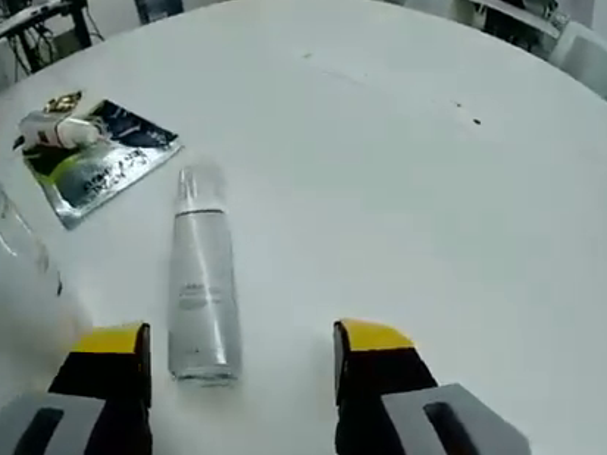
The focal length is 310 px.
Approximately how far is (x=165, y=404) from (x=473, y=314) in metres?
0.161

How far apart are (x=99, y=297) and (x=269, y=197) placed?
0.402 ft

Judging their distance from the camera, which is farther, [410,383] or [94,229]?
[94,229]

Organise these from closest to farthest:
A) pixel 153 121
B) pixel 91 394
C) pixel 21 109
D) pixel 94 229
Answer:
pixel 91 394 → pixel 94 229 → pixel 153 121 → pixel 21 109

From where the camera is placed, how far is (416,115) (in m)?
0.274

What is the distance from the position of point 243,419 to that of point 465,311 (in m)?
0.123

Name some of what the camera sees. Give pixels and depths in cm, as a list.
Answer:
- small bottle (200, 294): 12.3 cm

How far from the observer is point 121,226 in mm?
177

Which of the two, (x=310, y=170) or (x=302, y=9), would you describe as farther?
(x=302, y=9)

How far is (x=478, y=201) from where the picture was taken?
204mm

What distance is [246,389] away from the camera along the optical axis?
12.4 cm

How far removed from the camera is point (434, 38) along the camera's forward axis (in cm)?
47.2

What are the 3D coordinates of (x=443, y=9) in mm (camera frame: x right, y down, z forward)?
(986, -1318, 1487)

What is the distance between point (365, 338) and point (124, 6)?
2.266m

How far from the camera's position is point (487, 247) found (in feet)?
0.587

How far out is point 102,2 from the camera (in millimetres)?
1243

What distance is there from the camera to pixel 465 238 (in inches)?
7.19

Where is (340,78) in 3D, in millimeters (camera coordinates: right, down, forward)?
(47, -164, 320)
